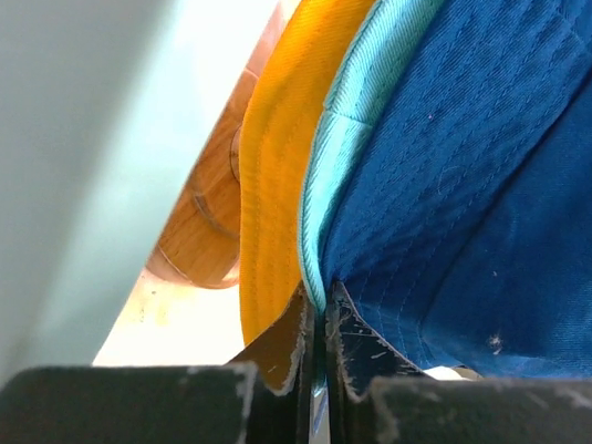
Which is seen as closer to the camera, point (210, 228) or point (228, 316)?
point (210, 228)

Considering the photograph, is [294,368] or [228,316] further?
[228,316]

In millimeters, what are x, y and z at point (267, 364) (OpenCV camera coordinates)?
(-5, 27, 80)

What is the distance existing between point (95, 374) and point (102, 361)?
183 millimetres

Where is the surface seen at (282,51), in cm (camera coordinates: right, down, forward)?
(-0.4, -5.0, 12.9)

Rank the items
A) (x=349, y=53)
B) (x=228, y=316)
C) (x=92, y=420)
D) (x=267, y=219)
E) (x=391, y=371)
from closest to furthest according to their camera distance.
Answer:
(x=92, y=420)
(x=391, y=371)
(x=349, y=53)
(x=267, y=219)
(x=228, y=316)

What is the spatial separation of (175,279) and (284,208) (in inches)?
4.33

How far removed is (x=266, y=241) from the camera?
0.472ft

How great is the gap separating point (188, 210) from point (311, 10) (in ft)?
0.377

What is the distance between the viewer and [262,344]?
91 millimetres

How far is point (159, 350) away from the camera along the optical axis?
9.00 inches

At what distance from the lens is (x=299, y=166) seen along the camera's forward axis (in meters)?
0.134

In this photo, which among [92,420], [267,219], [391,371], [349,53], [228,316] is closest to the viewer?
[92,420]

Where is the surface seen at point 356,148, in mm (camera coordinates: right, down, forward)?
(20, -23, 138)

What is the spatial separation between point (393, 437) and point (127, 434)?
20 mm

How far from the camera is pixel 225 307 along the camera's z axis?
11.06 inches

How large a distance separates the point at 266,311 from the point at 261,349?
6.1cm

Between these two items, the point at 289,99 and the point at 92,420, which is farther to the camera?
the point at 289,99

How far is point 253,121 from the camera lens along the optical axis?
0.135m

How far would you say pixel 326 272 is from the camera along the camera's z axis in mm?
140

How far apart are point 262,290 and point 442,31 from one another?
0.102 metres

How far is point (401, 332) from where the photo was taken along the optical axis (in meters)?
0.176

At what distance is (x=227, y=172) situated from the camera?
0.743 feet
